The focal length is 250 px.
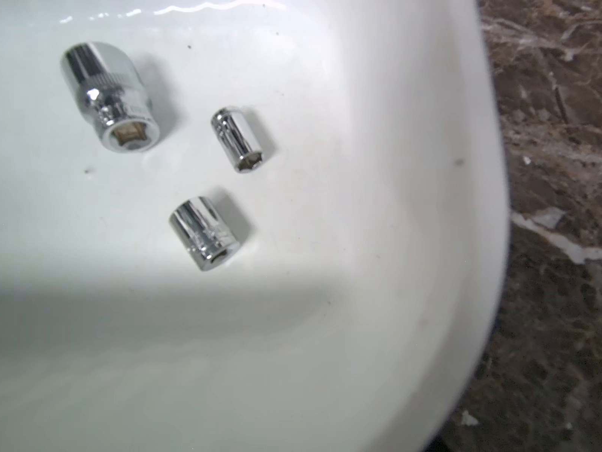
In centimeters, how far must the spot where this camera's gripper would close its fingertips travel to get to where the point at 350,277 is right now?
3.7

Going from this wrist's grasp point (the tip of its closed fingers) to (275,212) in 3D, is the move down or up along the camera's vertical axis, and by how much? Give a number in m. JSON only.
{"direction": "up", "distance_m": 0.057}

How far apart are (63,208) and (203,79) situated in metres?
0.075

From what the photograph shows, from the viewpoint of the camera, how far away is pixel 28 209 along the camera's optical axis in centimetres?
10.7

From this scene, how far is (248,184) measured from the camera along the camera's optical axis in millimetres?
104

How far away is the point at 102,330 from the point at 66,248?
3.4 cm

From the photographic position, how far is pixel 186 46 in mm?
111

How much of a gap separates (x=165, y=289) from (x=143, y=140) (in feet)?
0.182

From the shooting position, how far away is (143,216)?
0.104 m

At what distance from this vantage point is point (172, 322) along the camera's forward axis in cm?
9.9

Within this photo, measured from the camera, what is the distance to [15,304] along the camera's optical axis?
0.102 meters

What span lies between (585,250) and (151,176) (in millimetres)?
183

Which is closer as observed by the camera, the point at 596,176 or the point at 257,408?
the point at 257,408

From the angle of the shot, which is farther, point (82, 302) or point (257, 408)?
point (82, 302)

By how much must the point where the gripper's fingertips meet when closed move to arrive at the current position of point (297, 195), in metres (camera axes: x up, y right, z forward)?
(0.064, -0.006, 0.008)

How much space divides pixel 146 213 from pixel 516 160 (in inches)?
6.22

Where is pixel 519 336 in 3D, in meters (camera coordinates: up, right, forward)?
(-0.041, 0.088, 0.097)

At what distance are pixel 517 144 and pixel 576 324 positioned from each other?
73 millimetres

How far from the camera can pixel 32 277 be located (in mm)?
103

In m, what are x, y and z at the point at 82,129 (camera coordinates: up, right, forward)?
(0.037, -0.090, 0.110)

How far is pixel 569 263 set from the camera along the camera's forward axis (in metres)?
0.101

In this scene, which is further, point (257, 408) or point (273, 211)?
point (273, 211)

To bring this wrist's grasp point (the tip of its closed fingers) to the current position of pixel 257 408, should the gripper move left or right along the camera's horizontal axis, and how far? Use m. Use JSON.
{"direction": "left", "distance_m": 0.018}

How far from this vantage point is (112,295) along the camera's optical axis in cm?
10.1

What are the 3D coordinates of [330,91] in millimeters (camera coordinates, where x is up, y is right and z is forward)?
(51, 12, 104)
